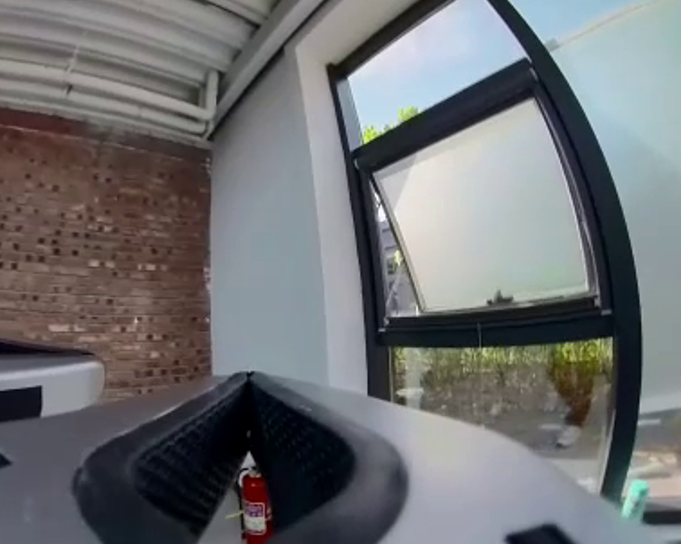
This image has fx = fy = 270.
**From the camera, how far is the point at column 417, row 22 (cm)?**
115.3

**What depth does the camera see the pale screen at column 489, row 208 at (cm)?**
116.5

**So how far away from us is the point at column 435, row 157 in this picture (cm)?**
120.6

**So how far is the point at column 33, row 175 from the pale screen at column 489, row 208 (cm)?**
252.9

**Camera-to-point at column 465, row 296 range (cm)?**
136.3

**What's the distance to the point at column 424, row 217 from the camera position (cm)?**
134.1

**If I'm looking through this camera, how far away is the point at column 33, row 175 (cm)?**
91.3

